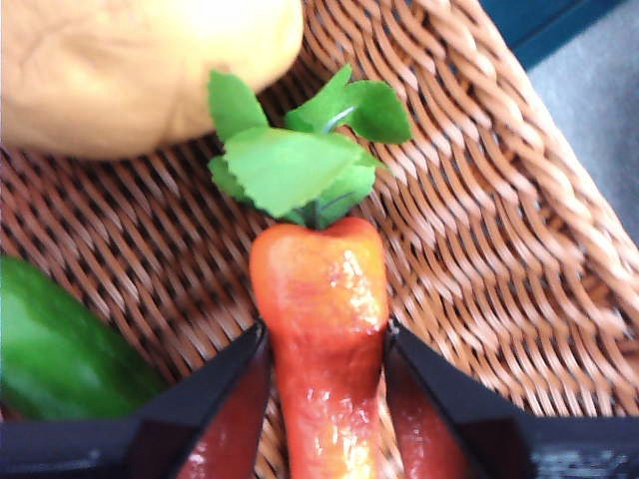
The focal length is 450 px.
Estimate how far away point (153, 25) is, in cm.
10.3
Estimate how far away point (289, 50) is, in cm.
12.7
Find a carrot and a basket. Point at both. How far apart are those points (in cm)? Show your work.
Carrot: at (320, 328), depth ≈ 11.0 cm
Basket: at (518, 249), depth ≈ 13.3 cm
Gap in the image plane ≈ 6.1 cm
Depth gap = 13.3 - 11.0 = 2.3 cm
Straight-line distance = √(gap in the image plane² + depth gap²) = √(6.1² + 2.3²) = 6.5 cm
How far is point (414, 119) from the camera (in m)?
0.14
